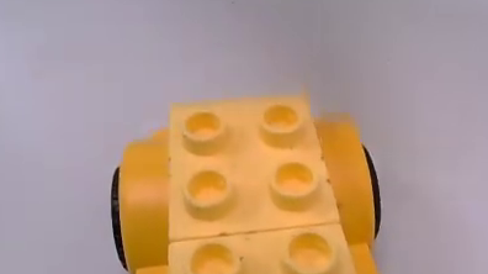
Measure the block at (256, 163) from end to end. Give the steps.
True size ~ 2.9 cm
Edges: (170, 174), (322, 156)
Size in the image = sqrt((322 - 170)**2 + (174 - 156)**2) = 153 px
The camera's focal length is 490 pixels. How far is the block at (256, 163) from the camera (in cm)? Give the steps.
Distance from the camera = focal length * true size / size in the image = 490 * 2.9 / 153 = 9.3 cm
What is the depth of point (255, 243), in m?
0.083
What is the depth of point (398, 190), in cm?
14.2
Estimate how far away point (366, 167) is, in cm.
10.5
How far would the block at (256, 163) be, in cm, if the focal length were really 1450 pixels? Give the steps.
Distance from the camera = focal length * true size / size in the image = 1450 * 2.9 / 153 = 27.5 cm
